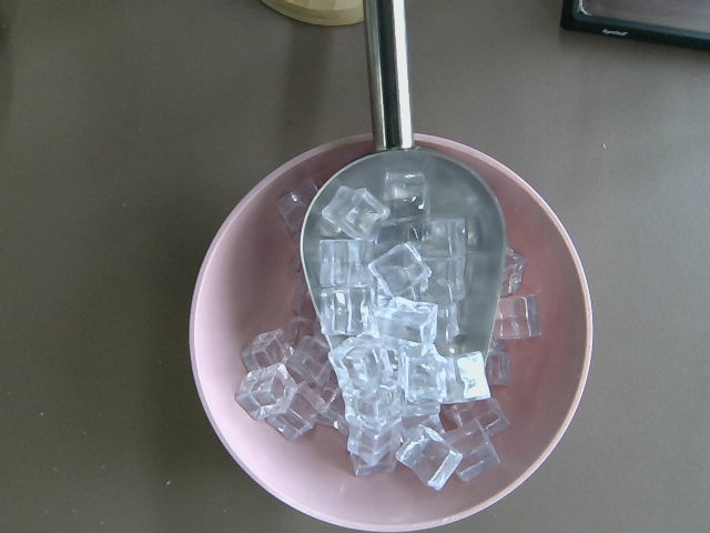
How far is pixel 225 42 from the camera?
0.338 meters

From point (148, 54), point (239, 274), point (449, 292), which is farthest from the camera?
point (148, 54)

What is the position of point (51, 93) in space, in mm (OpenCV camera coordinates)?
(-201, -113, 337)

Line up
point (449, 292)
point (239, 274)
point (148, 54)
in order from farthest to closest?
point (148, 54), point (239, 274), point (449, 292)

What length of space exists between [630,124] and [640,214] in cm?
6.1

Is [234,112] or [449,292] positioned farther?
[234,112]

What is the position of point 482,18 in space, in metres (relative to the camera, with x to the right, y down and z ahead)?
(0.084, -0.164, 0.342)

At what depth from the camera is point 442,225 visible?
0.835 feet

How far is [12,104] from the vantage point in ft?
1.105

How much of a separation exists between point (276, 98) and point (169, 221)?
0.357 ft

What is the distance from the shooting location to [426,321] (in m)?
0.248

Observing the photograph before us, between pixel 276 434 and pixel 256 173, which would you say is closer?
pixel 276 434

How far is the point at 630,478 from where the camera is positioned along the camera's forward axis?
1.173ft

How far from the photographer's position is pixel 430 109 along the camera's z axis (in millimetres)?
344

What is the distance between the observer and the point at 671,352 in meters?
0.355

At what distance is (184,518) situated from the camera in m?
0.351

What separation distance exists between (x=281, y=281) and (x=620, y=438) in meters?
0.258

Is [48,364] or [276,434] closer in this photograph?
[276,434]

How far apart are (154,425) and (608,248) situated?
33.2 cm

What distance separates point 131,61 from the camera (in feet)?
1.107

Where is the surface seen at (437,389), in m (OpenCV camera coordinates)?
(0.040, 0.062, 0.256)

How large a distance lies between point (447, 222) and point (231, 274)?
0.116 m

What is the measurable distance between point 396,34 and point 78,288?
0.265m
